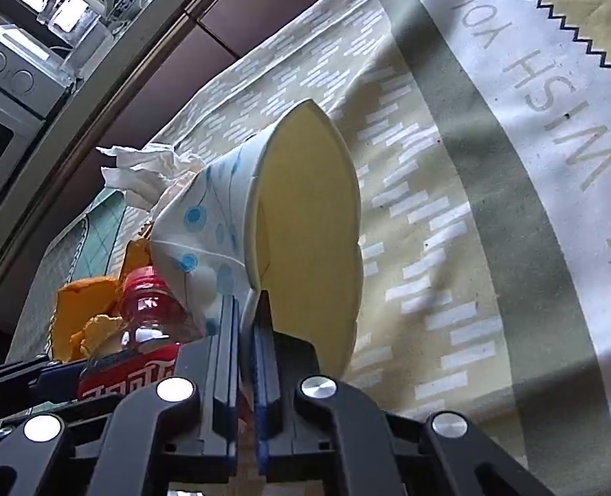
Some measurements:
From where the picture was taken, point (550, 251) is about 10.6 centimeters away.
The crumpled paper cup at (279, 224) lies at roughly 13.3 centimeters from the camera.
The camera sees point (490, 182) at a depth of 13.1 centimeters.
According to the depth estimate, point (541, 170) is 11.9 centimeters from the camera.
